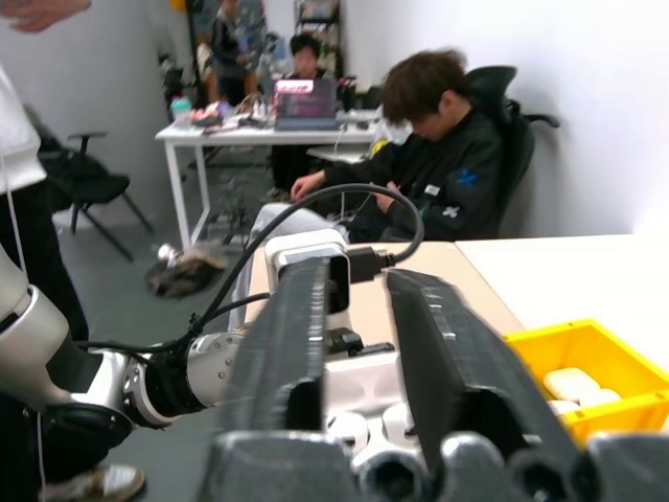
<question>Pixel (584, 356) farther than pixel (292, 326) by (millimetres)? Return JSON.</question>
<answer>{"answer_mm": 389}</answer>
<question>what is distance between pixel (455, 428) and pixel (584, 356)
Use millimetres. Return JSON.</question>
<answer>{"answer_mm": 486}</answer>
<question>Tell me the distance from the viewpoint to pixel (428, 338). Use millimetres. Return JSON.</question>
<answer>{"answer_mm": 71}</answer>
